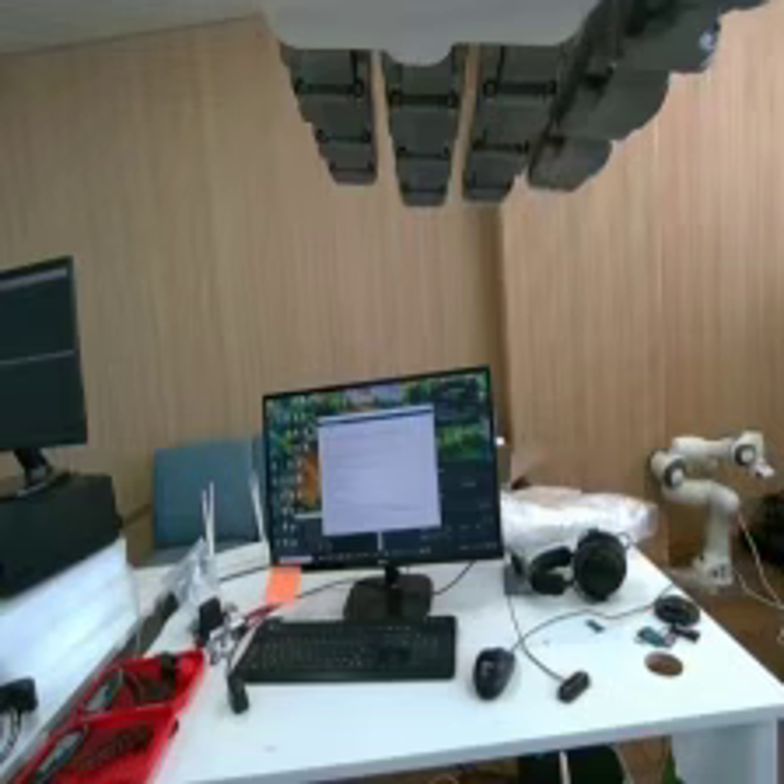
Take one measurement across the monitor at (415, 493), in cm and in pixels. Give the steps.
Actual size ≈ 52.7 cm
Edges: (269, 504), (499, 487)
Apparent size = sqrt((499 - 269)^2 + (504 - 487)^2) = 231 px
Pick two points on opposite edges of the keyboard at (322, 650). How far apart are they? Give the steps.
Actual size ≈ 41.9 cm
Edges: (246, 652), (452, 648)
Apparent size = sqrt((452 - 246)^2 + (652 - 648)^2) = 206 px
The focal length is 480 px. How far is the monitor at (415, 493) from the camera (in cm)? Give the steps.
Depth = focal length * actual size / apparent size = 480 * 52.7 / 231 = 109.5 cm
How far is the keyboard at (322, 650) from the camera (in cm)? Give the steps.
Depth = focal length * actual size / apparent size = 480 * 41.9 / 206 = 97.6 cm
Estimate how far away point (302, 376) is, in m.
2.69
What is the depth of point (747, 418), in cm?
262.9
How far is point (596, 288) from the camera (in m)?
2.52
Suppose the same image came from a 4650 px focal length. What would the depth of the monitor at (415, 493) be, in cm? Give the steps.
Depth = focal length * actual size / apparent size = 4650 * 52.7 / 231 = 1060.8 cm
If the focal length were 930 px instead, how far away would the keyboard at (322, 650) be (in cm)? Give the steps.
Depth = focal length * actual size / apparent size = 930 * 41.9 / 206 = 189.2 cm
